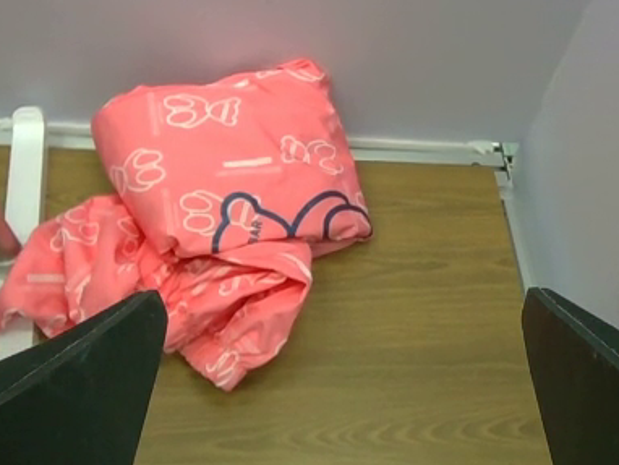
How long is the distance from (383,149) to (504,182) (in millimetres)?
145

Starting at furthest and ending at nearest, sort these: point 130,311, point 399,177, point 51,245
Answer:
point 399,177, point 51,245, point 130,311

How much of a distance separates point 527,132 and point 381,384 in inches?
14.11

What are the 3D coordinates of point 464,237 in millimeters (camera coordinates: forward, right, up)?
(648, 160, -5)

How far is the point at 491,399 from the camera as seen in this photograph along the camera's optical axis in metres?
0.551

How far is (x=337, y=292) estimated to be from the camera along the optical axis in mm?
599

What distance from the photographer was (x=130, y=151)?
1.868 ft

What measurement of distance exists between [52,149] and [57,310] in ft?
0.680

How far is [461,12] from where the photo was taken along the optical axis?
1.925 feet

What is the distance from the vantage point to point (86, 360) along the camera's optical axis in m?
0.113

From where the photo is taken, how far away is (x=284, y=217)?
22.02 inches

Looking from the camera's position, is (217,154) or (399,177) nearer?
(217,154)

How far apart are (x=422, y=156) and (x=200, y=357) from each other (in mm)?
346

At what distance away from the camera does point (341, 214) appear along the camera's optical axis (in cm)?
58.7

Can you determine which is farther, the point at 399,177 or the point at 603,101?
the point at 399,177

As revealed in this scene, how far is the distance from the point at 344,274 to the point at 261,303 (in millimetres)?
119

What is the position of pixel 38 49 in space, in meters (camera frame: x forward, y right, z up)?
(0.618, -0.255, 0.173)

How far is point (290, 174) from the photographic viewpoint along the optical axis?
577 mm

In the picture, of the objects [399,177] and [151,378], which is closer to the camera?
[151,378]

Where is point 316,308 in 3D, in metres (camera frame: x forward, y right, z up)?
(0.588, 0.008, -0.070)

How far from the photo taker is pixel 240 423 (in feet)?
1.723

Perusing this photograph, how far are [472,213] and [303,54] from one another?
0.240m

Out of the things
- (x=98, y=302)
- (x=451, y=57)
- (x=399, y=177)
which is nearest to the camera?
(x=98, y=302)
